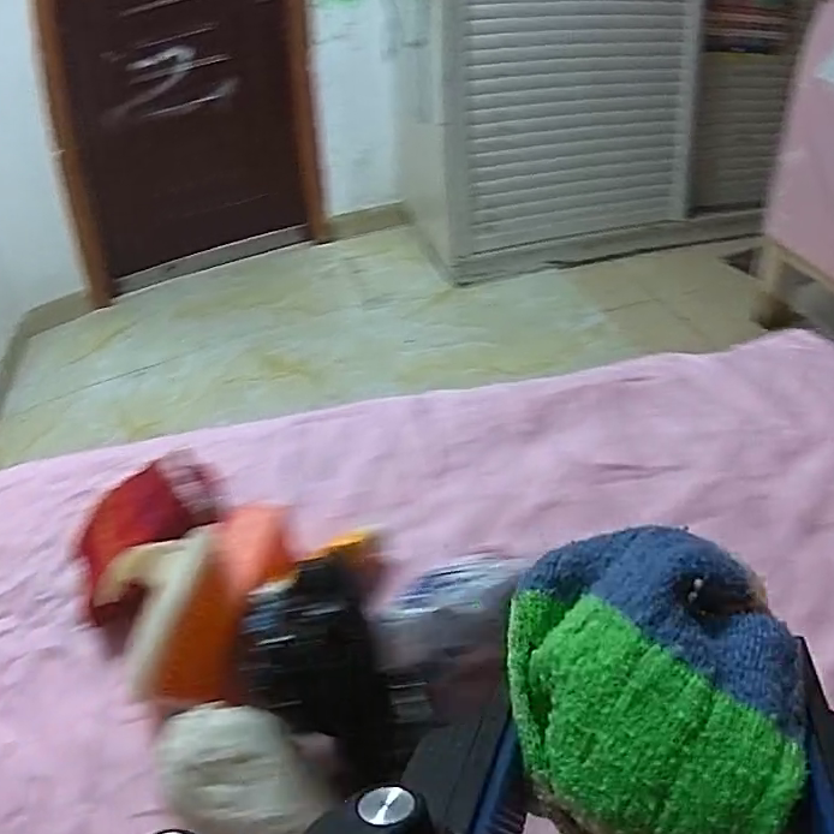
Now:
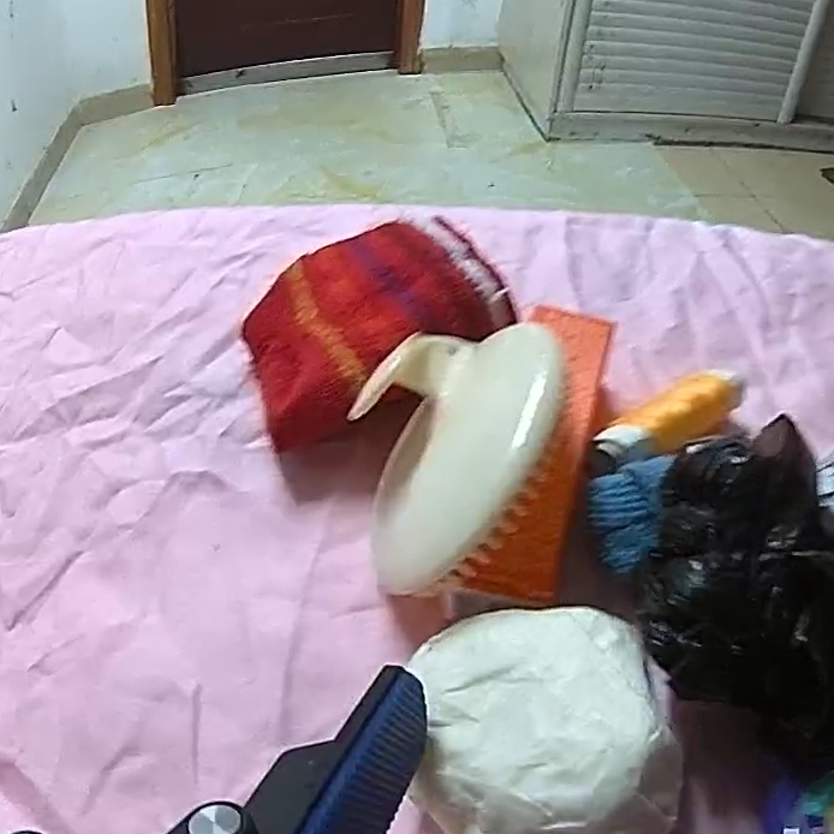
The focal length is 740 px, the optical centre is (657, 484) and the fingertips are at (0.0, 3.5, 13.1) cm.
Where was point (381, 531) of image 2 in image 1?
[125, 677]
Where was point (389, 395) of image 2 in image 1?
[132, 587]
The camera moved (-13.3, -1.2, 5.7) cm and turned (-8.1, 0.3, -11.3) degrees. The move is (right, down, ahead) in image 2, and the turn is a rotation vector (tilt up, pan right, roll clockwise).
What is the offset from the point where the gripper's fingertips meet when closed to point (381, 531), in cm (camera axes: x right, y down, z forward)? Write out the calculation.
Match in image 1: (125, 677)
Lens distortion: too large to triangulate
Estimated depth ≈ 15.6 cm
Right of the camera ≈ -6.1 cm
Down from the camera ≈ 1.0 cm
Offset = (right, down, depth) − fingertips = (-6.1, 1.0, 15.6) − (0.0, 3.5, 13.1) = (-6.1, -2.5, 2.5) cm
Would the fingertips close on that exact spot? no
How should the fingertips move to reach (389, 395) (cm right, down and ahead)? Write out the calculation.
Match in image 1: (132, 587)
Lens distortion: too large to triangulate
Estimated depth ≈ 18.9 cm
Right of the camera ≈ -7.2 cm
Down from the camera ≈ -2.4 cm
Offset = (right, down, depth) − fingertips = (-7.2, -2.4, 18.9) − (0.0, 3.5, 13.1) = (-7.2, -5.9, 5.8) cm
Would the fingertips close on that exact spot? no
